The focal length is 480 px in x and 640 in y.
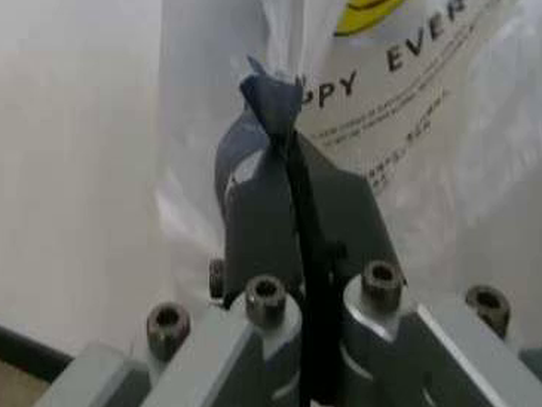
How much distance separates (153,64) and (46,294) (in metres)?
0.363

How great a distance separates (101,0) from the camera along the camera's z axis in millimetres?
598

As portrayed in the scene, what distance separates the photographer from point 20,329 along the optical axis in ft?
2.639

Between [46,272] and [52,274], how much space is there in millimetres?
13

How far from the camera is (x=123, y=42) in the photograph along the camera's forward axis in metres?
0.599

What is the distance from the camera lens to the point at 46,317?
2.528ft

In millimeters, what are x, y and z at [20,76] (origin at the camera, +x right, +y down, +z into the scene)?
(-370, -140, 678)

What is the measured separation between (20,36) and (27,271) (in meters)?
0.285

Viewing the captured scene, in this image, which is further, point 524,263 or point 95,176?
point 95,176

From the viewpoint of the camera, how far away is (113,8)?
59.4 centimetres

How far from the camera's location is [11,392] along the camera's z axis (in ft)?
2.552

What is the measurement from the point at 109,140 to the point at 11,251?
0.273 metres

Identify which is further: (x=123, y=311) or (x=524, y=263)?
(x=123, y=311)

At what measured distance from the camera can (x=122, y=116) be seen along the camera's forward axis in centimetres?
62.6

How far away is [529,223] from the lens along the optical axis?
0.476 meters

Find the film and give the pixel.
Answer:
(279, 98)

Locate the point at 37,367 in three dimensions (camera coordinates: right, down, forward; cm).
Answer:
(-39.2, 20.7, 79.7)

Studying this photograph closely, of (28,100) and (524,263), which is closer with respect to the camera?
(524,263)
